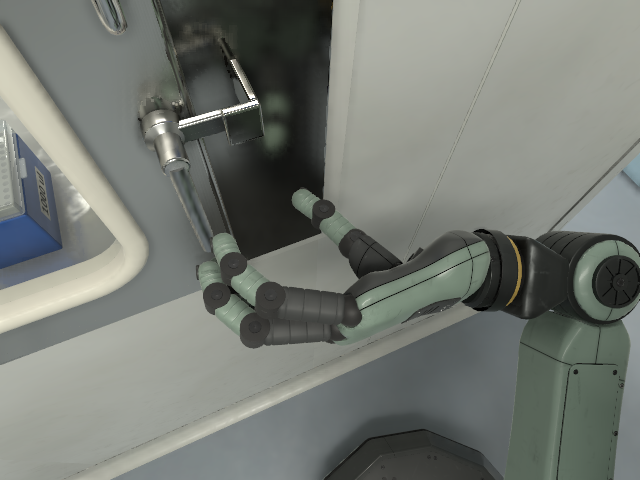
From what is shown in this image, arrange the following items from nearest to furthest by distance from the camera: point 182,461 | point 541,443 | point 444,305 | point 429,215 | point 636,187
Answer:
point 444,305, point 541,443, point 429,215, point 182,461, point 636,187

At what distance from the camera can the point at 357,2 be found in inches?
12.14

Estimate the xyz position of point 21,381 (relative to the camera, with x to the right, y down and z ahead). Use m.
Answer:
(-0.418, 0.198, 0.588)

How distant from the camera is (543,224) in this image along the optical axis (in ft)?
3.445

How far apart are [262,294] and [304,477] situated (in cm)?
116.3

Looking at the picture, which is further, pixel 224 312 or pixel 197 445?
pixel 197 445

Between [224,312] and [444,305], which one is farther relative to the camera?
[444,305]

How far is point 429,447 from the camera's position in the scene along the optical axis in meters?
1.042

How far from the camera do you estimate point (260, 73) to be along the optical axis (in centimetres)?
31.4

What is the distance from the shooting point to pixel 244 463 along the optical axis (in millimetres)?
1242

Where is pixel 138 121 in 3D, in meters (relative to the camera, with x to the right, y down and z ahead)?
(-0.117, -0.076, 0.271)

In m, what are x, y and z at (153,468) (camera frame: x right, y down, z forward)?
(-0.487, 0.669, 1.230)

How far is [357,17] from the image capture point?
1.047 feet

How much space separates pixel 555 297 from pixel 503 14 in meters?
0.259

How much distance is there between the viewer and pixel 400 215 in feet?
2.146

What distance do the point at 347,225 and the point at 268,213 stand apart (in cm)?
12.6

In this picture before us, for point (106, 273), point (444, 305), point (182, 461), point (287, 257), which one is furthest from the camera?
point (182, 461)

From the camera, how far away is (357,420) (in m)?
1.306

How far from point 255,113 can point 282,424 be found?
1.212 m

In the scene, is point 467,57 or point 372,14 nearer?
point 372,14

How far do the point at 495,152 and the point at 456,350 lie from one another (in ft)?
3.195

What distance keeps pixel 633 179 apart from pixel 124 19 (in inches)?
84.05

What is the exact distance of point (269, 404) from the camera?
4.331ft
